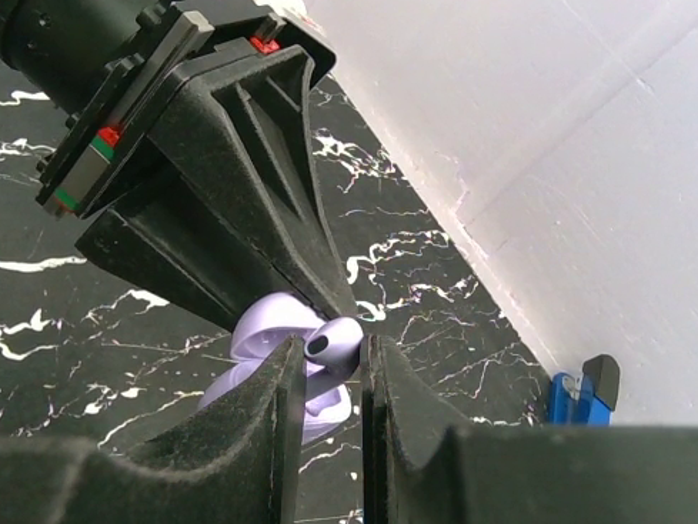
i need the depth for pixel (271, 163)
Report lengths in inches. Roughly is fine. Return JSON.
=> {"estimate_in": 6}
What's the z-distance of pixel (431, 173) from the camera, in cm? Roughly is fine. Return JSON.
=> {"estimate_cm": 66}
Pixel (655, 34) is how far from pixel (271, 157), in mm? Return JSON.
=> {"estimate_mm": 469}
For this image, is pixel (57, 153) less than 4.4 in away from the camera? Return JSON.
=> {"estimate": false}
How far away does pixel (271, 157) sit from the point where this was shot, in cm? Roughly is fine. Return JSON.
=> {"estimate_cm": 17}
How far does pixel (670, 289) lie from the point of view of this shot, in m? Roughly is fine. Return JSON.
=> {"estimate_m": 0.51}
